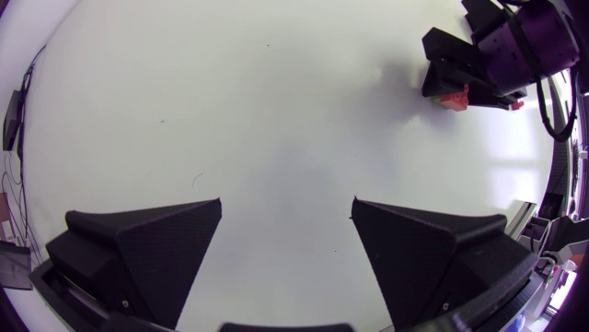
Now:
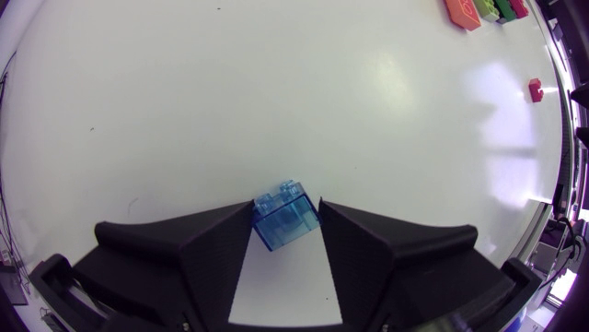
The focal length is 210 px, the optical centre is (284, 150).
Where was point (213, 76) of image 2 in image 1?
[267, 93]
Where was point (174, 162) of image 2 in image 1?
[238, 147]
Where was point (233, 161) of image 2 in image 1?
[279, 147]
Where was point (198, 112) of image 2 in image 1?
[257, 116]
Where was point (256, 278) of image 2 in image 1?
[287, 230]
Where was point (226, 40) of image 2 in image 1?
[275, 69]
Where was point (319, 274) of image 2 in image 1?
[331, 228]
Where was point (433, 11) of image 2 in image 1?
[418, 46]
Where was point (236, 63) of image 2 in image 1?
[283, 85]
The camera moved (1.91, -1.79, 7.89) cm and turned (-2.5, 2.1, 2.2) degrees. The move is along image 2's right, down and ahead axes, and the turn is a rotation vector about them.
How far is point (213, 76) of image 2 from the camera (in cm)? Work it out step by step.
Match in image 1: (267, 93)
Lens distortion: too large to triangulate
Estimated depth ≈ 12.5 cm
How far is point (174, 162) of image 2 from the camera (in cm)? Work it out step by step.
Match in image 1: (238, 147)
Lens distortion: too large to triangulate
Estimated depth ≈ 12.6 cm
